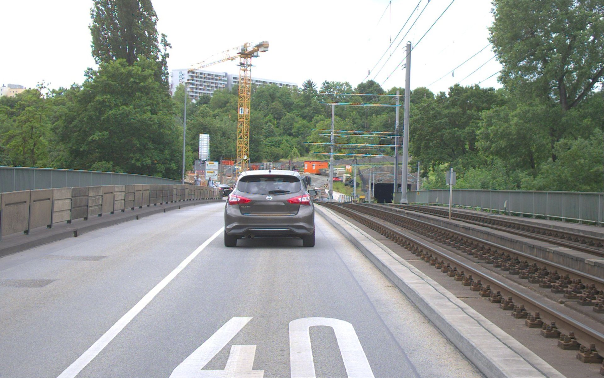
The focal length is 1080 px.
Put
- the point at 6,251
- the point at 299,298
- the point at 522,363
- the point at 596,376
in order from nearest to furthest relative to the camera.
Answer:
the point at 522,363
the point at 596,376
the point at 299,298
the point at 6,251

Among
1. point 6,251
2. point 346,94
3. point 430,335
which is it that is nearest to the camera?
point 430,335

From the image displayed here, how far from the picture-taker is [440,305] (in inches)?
437

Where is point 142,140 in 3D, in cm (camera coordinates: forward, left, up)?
(7742, 1131, 316)

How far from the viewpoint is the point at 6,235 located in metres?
18.7

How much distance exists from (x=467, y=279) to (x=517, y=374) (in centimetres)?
813

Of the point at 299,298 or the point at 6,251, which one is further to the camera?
the point at 6,251

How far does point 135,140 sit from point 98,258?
2403 inches

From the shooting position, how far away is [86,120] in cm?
7922

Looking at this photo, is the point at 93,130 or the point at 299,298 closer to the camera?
the point at 299,298

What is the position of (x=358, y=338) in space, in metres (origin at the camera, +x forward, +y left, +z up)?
(9.61, -0.52, -1.36)

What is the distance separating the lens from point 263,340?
9.55 metres

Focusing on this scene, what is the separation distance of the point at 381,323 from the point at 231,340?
180 centimetres

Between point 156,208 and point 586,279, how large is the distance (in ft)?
82.1

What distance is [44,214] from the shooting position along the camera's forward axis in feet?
70.1

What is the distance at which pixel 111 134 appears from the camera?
252ft

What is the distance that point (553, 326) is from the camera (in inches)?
407

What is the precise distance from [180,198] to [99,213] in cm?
2035

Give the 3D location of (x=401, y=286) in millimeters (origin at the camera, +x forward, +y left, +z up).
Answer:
(14089, -1325, -1309)

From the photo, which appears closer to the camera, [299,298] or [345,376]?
[345,376]

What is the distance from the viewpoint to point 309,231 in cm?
1990

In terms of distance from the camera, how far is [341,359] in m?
8.60

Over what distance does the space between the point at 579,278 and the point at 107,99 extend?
214 ft
